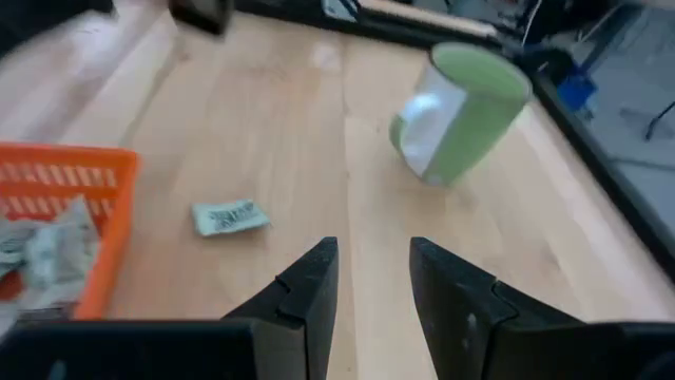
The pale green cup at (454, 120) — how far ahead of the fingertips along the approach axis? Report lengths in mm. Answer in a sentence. Depth-wise, along the approach, the pale green cup at (454, 120) lies in front of the fingers by 173 millimetres.
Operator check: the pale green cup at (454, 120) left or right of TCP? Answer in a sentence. In this image, the pale green cup at (454, 120) sits on the gripper's right.
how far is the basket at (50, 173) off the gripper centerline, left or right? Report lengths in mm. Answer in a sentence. Seen from the wrist camera, the basket at (50, 173) is offset from the fingertips by 181 millimetres to the left.
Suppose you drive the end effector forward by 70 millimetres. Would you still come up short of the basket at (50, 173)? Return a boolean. true
